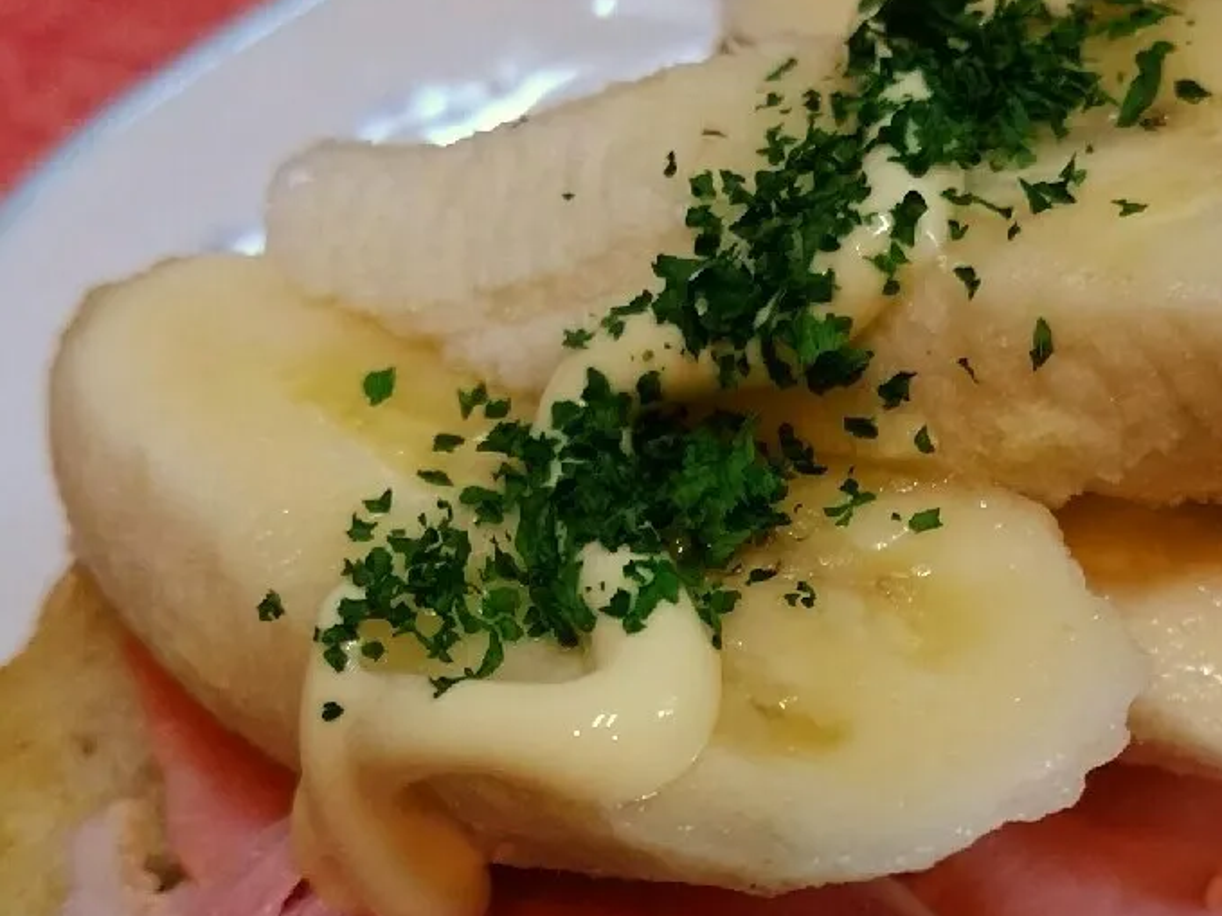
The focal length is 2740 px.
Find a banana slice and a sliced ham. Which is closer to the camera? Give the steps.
Banana slice: at (816, 652), depth ≈ 17.0 cm
Sliced ham: at (206, 774), depth ≈ 20.0 cm
Depths: 17.0 < 20.0
Closer to the camera: banana slice
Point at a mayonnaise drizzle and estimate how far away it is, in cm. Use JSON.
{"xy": [488, 740], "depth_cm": 16.3}
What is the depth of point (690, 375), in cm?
17.7
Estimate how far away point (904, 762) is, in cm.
16.5
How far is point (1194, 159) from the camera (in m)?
0.174
